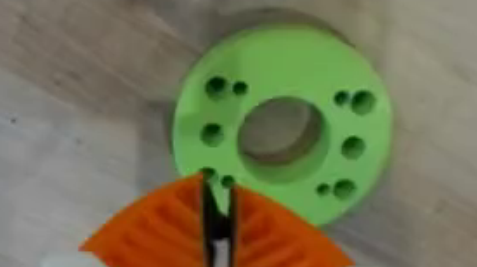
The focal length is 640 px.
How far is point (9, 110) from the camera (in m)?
0.261
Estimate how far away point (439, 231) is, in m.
0.295
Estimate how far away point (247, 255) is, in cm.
16.9
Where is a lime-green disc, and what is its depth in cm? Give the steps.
Pixel: (278, 61)
Edge pixels: (177, 105), (390, 137)
Size in the image = √((390 - 177)² + (137 - 105)²) = 215 px
True size ≈ 8.5 cm
Distance = focal length · true size / size in the image = 640 · 8.5 / 215 = 25.3 cm
